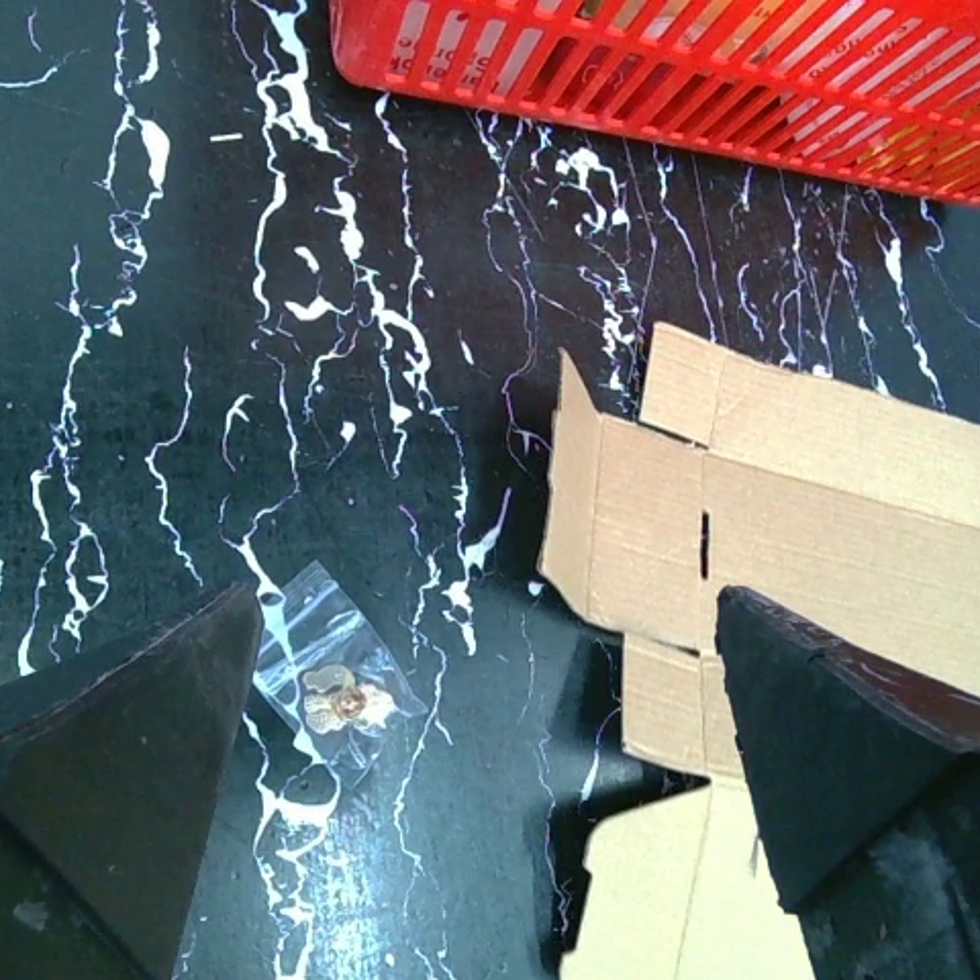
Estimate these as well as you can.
Q: Which way should the camera pan to bring the basket near (x=950, y=101) to the centre of the view, right or left?
(A) left
(B) right
A: (B) right
Q: Suppose the image is cut in two down the middle and only the right piece is saved. Is the part of the basket near (x=950, y=101) in the saved piece?
(A) yes
(B) no
A: (A) yes
